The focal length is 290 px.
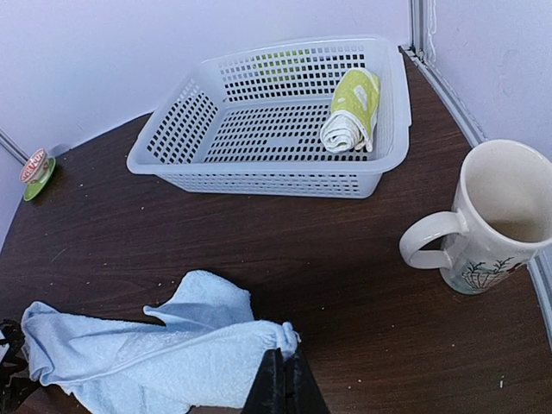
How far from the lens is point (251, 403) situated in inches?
2.39

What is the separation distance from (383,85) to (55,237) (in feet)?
2.226

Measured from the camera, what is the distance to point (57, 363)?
1.081 feet

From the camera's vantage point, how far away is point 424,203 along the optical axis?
32.1 cm

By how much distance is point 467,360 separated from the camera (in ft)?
0.709

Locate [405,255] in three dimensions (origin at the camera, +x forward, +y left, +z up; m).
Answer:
(0.199, -0.092, -0.037)

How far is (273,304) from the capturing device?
30.8 cm

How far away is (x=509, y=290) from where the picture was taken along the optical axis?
23.6 centimetres

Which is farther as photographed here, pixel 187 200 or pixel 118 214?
pixel 118 214

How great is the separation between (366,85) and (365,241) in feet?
0.706

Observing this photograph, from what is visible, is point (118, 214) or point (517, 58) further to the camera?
point (118, 214)

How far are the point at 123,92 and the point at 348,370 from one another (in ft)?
2.345

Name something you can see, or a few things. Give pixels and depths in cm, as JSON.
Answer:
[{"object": "white basket", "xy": [138, 159], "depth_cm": 35.9}, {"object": "lime-green towel", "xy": [353, 108], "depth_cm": 33.6}]

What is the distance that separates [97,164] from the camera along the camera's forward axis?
22.93 inches

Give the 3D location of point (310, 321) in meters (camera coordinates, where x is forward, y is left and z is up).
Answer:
(0.287, -0.032, -0.120)

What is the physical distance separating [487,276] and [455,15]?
0.431 meters

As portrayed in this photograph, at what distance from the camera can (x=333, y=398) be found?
237 millimetres

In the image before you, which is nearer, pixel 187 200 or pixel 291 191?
pixel 291 191
